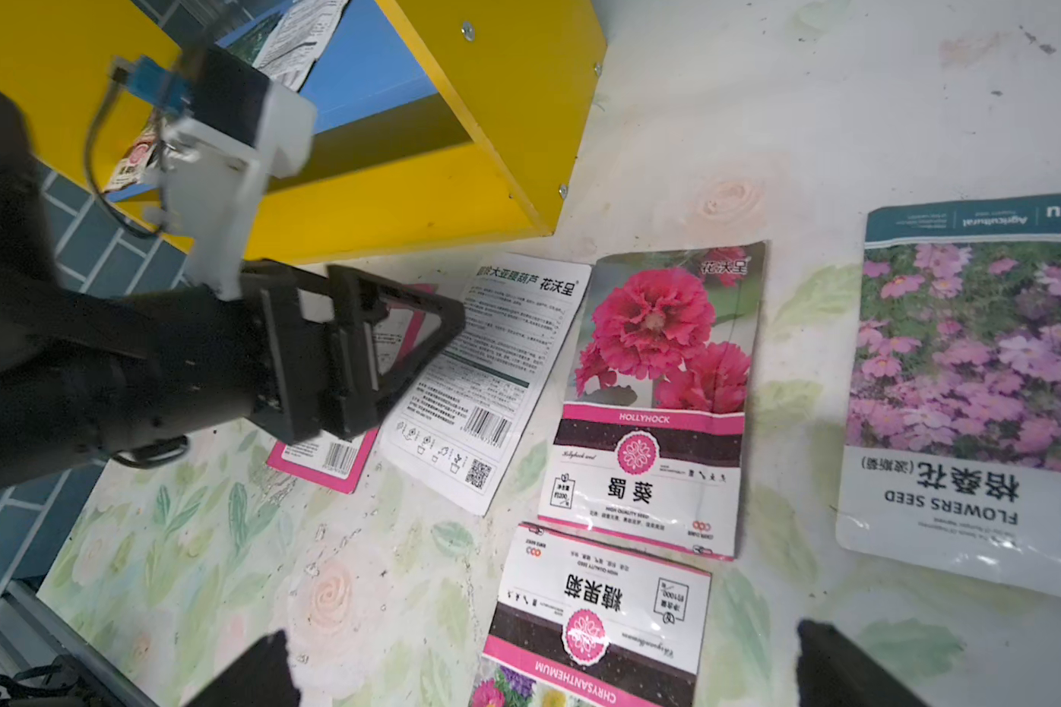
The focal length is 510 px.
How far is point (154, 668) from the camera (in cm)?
41.0
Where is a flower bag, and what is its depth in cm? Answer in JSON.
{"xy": [1022, 471], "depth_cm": 20.2}
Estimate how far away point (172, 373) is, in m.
0.189
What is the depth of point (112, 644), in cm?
44.9
